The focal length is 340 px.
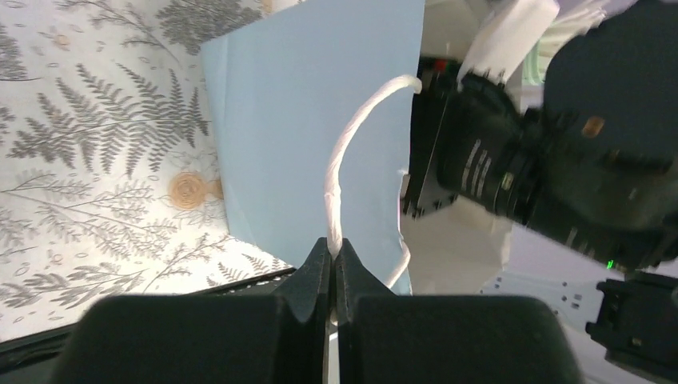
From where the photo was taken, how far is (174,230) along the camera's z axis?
13.97 inches

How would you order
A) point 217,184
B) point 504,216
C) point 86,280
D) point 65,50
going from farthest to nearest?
point 217,184 → point 86,280 → point 65,50 → point 504,216

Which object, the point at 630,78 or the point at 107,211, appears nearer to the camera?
the point at 630,78

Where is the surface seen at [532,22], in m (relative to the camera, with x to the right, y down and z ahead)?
(0.105, -0.095, 0.187)

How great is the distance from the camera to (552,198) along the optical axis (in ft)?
0.532

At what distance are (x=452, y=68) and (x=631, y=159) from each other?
0.324 ft

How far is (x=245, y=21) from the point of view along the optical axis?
0.372m

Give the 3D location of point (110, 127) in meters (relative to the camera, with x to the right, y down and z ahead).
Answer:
(-0.205, -0.061, 0.303)

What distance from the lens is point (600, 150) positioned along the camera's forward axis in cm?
13.1

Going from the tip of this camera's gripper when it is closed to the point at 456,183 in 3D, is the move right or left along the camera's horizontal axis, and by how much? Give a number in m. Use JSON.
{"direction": "right", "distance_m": 0.071}

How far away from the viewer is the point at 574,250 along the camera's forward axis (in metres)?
0.168

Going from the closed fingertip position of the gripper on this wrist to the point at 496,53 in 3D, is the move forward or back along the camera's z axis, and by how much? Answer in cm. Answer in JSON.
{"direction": "forward", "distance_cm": 3.9}

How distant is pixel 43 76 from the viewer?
0.268 m

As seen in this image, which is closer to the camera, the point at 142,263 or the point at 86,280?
the point at 86,280

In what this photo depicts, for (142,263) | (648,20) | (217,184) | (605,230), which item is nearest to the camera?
(648,20)

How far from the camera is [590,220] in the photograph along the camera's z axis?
14.7cm

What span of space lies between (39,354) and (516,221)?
38.7 cm

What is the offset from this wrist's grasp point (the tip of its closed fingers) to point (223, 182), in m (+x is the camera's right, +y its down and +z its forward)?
(-0.123, -0.033, 0.219)

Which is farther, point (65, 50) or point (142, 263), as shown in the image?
point (142, 263)

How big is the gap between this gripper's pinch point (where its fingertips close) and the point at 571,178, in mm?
107

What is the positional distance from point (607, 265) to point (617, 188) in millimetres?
47

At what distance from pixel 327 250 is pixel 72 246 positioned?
287 millimetres

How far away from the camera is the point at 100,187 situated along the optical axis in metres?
0.304

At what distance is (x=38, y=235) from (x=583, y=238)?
0.382 meters

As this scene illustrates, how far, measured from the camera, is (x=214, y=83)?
32.7cm

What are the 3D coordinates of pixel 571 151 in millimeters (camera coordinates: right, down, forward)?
(98, -19, 145)
